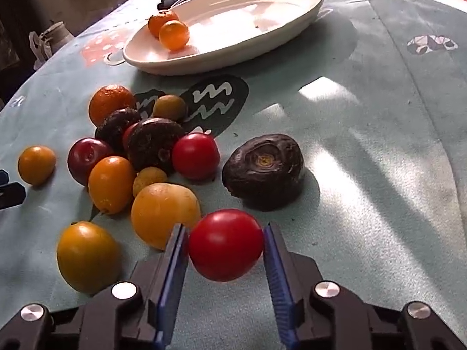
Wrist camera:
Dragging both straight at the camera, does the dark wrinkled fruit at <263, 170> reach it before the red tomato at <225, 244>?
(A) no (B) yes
(A) no
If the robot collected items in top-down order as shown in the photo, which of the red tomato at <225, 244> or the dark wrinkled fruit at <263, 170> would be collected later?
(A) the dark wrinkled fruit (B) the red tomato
(B) the red tomato
